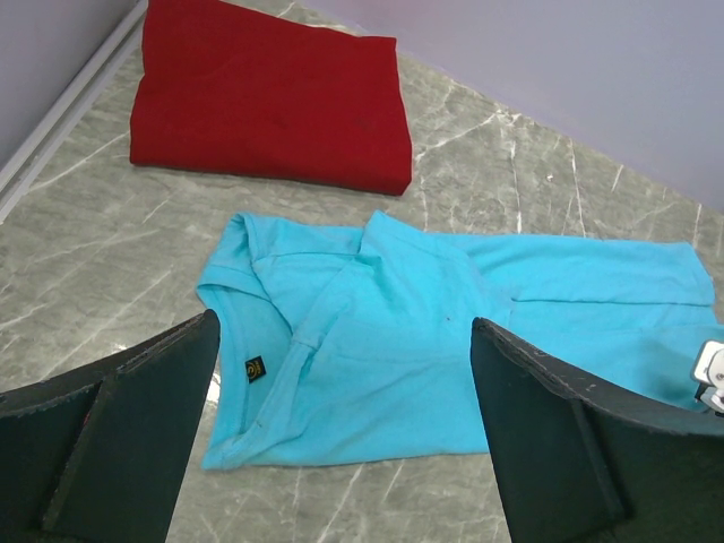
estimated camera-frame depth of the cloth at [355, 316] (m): 0.407
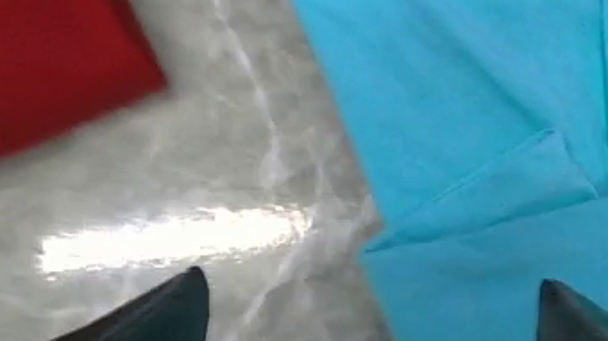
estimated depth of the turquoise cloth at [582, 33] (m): 0.284
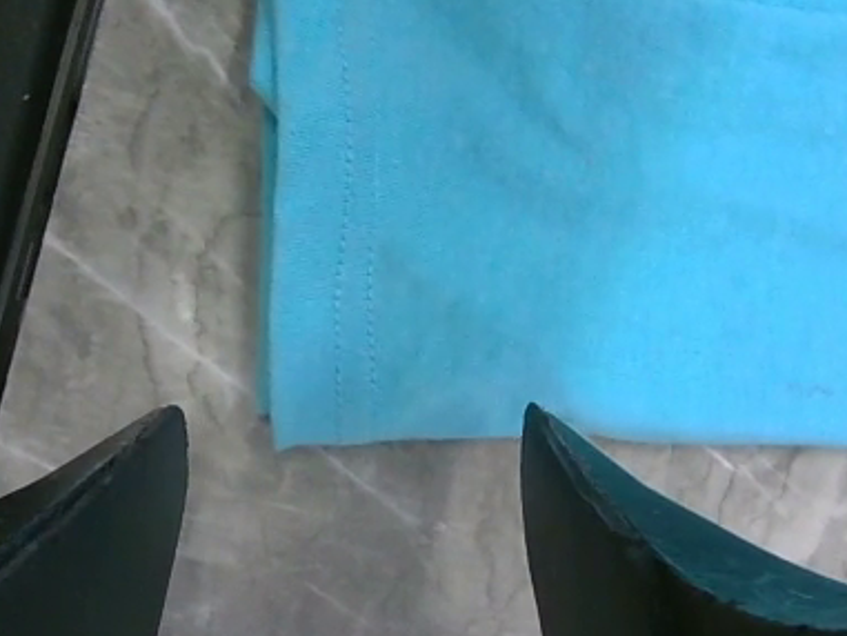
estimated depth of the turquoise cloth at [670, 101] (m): 0.168
